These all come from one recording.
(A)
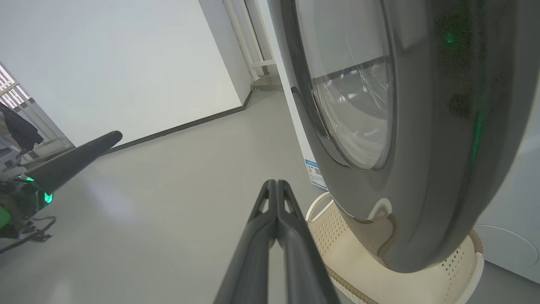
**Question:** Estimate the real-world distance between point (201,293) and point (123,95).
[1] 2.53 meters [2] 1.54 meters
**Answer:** [2]

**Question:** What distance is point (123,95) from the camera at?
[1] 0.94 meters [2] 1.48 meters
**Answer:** [2]

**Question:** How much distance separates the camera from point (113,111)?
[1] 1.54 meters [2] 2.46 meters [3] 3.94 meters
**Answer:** [1]

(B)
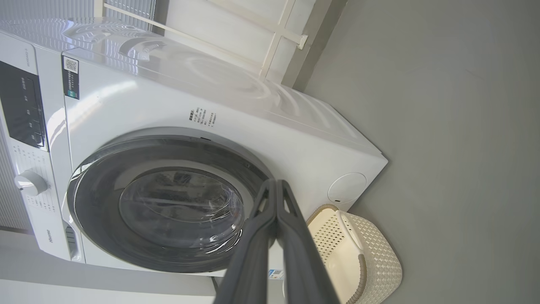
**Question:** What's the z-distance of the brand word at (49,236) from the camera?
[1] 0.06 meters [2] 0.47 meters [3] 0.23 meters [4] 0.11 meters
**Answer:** [2]

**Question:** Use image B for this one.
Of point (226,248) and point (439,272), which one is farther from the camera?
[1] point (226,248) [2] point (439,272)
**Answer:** [1]

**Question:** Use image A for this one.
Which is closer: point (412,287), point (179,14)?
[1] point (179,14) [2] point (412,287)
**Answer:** [2]

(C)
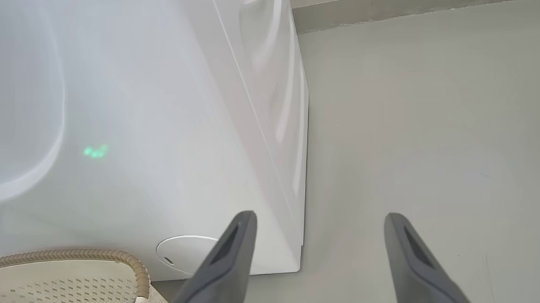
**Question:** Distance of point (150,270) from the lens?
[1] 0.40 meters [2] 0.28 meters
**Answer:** [1]

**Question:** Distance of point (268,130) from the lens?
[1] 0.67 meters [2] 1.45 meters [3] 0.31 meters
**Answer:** [3]

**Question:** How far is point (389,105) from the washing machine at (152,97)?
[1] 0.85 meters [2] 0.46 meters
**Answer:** [2]

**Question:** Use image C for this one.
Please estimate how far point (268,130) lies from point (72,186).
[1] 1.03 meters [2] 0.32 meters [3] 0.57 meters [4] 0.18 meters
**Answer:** [4]

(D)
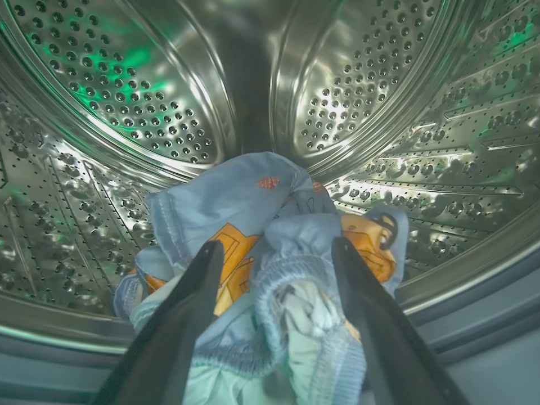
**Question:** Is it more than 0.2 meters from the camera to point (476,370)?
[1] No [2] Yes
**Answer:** [1]

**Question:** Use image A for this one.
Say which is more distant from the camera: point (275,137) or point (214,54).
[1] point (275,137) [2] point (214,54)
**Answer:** [2]

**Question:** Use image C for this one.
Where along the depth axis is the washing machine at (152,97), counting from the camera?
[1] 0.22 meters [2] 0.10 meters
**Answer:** [1]

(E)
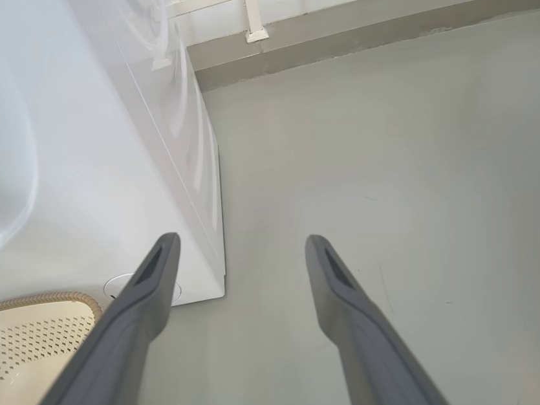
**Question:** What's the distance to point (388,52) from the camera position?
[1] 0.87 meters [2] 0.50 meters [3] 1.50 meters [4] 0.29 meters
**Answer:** [1]

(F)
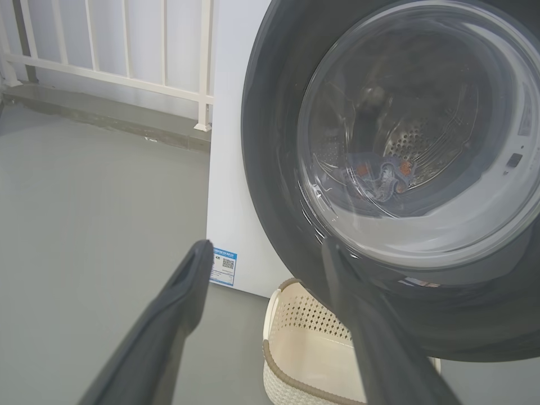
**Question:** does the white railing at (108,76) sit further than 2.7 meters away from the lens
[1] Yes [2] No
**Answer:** [2]

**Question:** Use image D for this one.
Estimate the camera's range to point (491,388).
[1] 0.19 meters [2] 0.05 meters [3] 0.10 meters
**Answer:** [3]

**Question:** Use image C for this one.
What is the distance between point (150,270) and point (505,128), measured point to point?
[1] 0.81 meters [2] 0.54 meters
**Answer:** [2]

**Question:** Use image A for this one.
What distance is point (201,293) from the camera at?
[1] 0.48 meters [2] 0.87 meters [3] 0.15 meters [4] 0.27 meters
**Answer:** [1]

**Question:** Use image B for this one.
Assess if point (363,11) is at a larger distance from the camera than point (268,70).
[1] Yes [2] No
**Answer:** [2]

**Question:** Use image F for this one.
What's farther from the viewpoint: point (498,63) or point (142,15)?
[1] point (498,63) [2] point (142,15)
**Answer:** [2]

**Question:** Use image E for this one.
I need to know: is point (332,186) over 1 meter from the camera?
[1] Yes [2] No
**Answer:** [2]

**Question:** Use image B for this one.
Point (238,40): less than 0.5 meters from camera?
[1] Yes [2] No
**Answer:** [2]

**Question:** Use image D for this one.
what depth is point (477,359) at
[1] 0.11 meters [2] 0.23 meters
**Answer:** [1]

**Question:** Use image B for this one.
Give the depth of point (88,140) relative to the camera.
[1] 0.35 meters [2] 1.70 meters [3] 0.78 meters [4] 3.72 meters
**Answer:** [1]

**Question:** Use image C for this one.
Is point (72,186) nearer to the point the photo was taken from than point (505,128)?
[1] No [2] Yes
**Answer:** [2]

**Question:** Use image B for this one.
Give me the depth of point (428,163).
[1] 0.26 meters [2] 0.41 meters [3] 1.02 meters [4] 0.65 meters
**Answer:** [2]

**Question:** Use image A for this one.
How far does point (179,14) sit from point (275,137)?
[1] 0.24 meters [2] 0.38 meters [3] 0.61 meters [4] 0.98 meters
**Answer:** [4]

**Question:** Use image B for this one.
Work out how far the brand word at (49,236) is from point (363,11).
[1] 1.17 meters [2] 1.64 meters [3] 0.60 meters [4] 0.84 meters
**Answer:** [1]

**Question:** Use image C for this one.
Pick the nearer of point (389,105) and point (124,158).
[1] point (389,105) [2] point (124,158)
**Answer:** [2]

